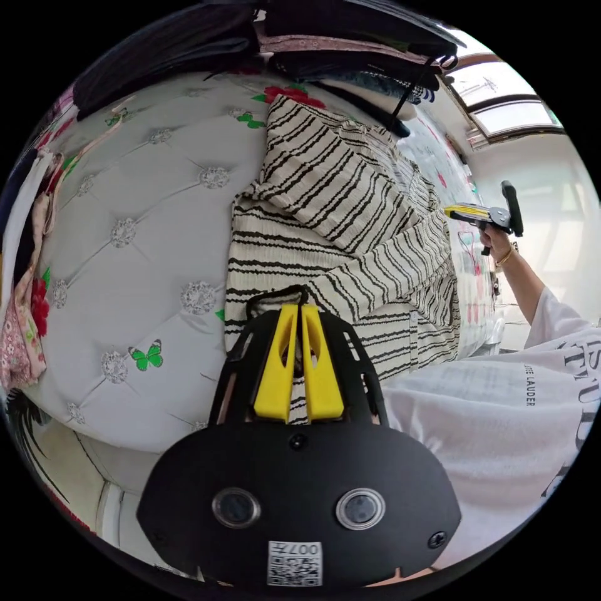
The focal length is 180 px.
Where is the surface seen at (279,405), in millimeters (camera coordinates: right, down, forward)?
(-9, 39, 62)

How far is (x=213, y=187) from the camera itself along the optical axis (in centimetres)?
14.9

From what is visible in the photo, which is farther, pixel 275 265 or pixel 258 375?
pixel 275 265

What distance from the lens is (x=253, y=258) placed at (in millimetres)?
168

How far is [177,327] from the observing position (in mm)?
138

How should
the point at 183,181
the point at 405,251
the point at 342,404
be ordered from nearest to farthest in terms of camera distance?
the point at 342,404
the point at 183,181
the point at 405,251

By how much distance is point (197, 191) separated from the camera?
14.2 cm

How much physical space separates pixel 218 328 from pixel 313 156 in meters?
0.24

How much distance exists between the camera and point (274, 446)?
0.146 ft

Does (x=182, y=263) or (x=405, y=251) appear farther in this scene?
(x=405, y=251)

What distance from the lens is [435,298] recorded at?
11.87 inches

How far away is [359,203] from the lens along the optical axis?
199 mm

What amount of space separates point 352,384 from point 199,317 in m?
0.14

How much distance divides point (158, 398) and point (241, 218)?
19.5 cm

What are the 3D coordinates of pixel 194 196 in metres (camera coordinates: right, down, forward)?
(-0.113, -0.112, 0.141)

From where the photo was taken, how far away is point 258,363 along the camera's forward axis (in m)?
0.08

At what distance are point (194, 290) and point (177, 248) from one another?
0.148ft

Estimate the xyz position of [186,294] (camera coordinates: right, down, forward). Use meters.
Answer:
(-0.108, -0.010, 0.143)

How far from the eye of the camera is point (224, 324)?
0.16 metres

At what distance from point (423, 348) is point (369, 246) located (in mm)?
225

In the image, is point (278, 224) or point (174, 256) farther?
point (278, 224)

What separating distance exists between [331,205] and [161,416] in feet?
0.97

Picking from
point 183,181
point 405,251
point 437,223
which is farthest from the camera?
point 437,223
